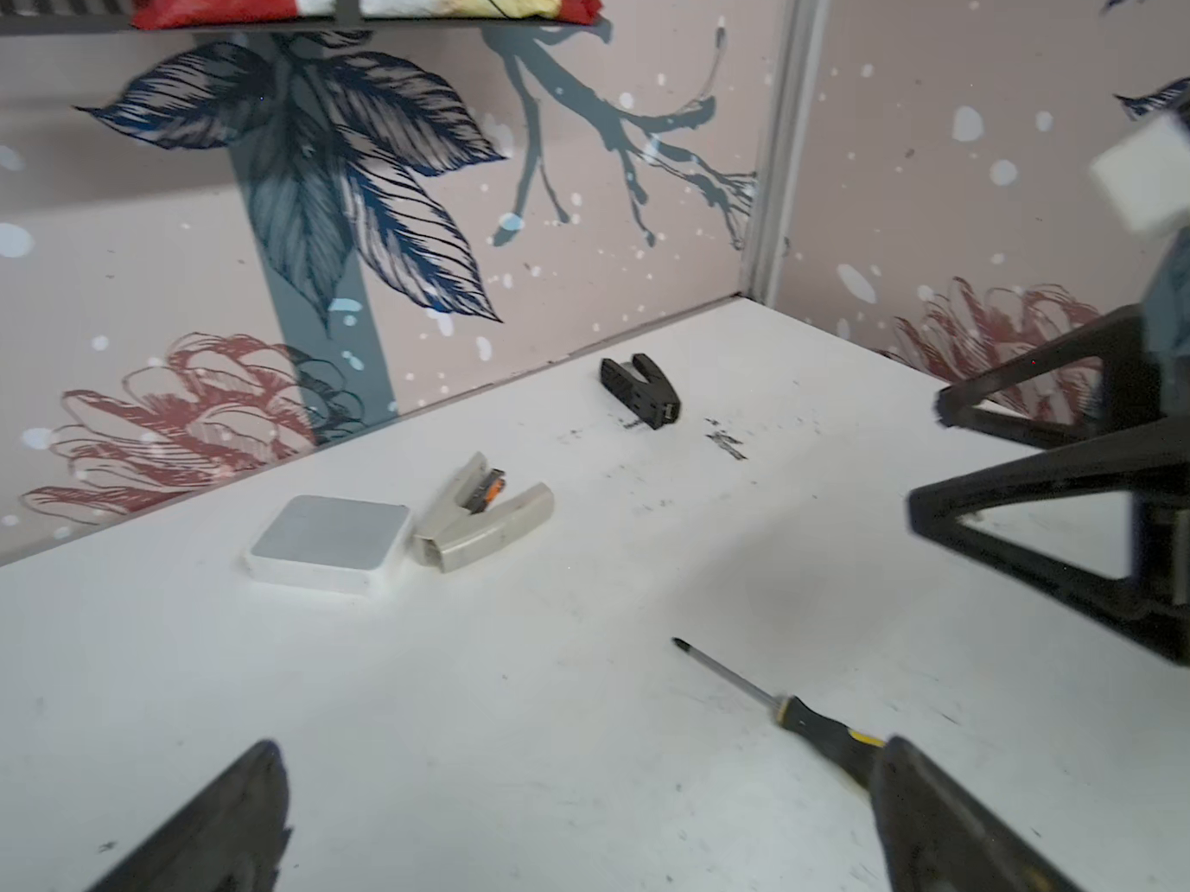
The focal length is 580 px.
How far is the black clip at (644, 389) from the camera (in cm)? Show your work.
Actual size ≈ 9.1 cm
Edges: (615, 361), (675, 420)
Size in pixels = sqrt((675 - 615)^2 + (420 - 361)^2) = 84 px
Distance = focal length * actual size / size in pixels = 580 * 9.1 / 84 = 62.8 cm
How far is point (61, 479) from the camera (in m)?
0.472
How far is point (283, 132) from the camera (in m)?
0.476
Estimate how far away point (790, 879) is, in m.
0.276
